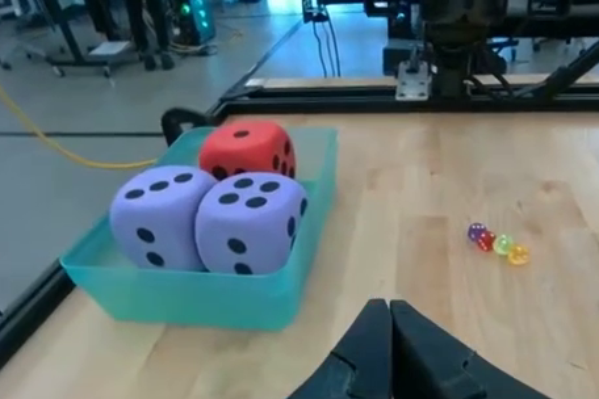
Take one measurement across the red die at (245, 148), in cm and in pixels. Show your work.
Physical size ≈ 9.7 cm
Edges: (199, 150), (292, 147)
Apparent size = √((292 − 199)² + (150 − 147)²) = 93 px
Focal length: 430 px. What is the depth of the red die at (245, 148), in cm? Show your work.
Depth = focal length × physical size / apparent size = 430 × 9.7 / 93 = 44.8 cm
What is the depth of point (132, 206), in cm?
35.0
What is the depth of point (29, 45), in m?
4.06
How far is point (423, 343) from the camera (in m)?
0.08
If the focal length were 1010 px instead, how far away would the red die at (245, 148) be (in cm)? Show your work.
Depth = focal length × physical size / apparent size = 1010 × 9.7 / 93 = 105.3 cm
